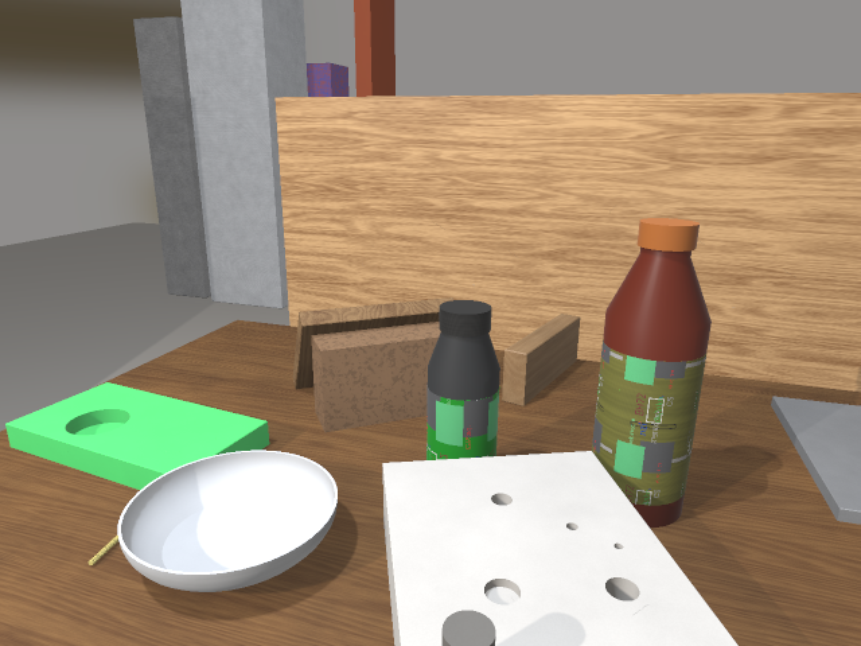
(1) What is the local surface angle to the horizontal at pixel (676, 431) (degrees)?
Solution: 90
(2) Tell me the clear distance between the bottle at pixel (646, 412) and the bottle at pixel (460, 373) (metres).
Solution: 0.058
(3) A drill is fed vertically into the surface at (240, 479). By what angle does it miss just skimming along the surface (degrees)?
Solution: 46
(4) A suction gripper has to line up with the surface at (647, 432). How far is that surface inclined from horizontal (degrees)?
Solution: 90
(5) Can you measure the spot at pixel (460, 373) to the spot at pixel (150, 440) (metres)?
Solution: 0.219
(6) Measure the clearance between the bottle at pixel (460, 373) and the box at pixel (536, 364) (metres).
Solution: 0.114
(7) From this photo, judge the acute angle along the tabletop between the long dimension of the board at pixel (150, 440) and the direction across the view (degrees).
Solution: 24
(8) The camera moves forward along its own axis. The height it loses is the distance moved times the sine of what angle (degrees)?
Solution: 18
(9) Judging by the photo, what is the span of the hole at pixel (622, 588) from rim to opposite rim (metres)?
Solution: 0.014
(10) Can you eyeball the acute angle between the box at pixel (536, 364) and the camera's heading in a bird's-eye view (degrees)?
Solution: 33
